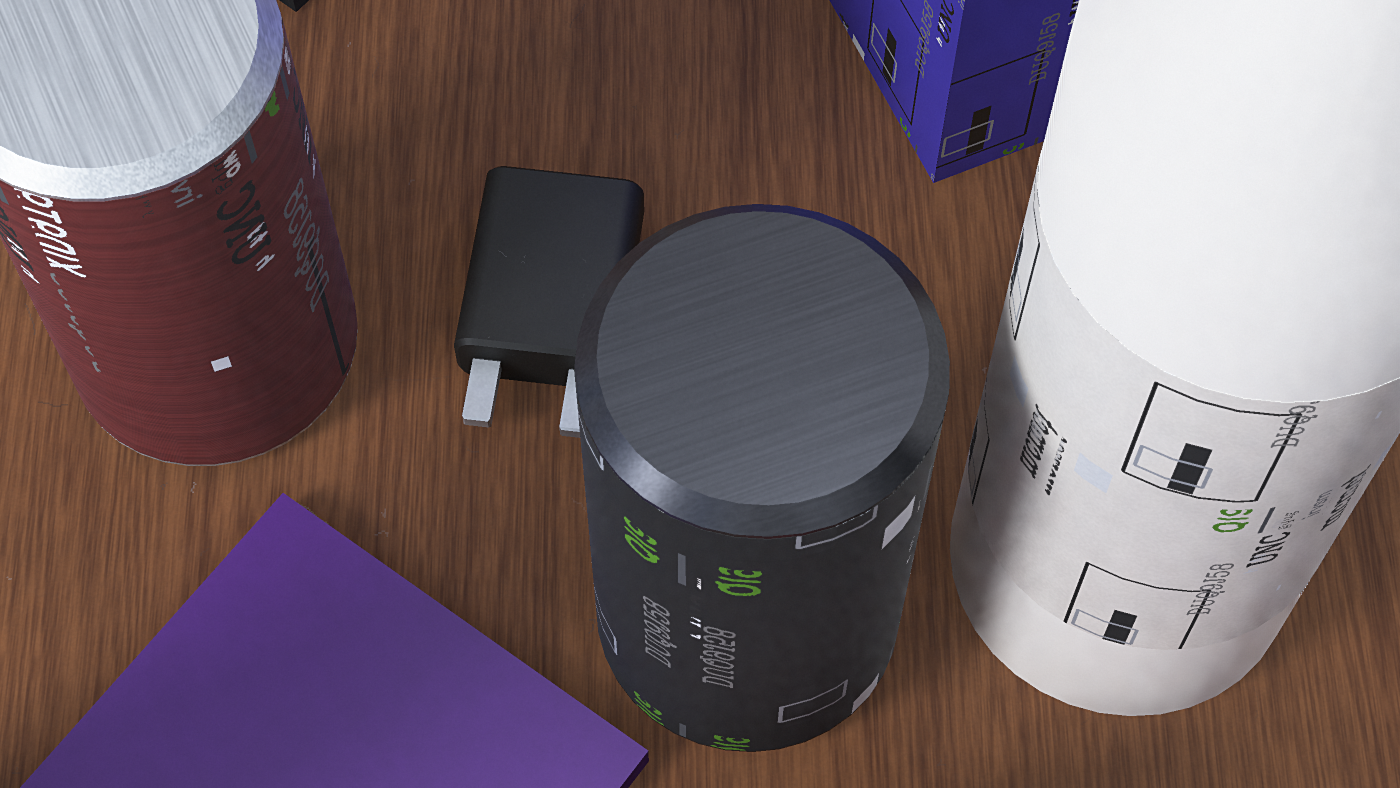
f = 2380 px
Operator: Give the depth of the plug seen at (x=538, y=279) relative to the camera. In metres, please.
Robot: 0.542
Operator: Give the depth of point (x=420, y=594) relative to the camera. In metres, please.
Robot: 0.518
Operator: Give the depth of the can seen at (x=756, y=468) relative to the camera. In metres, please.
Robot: 0.405
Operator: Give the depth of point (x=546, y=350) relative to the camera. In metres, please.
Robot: 0.535
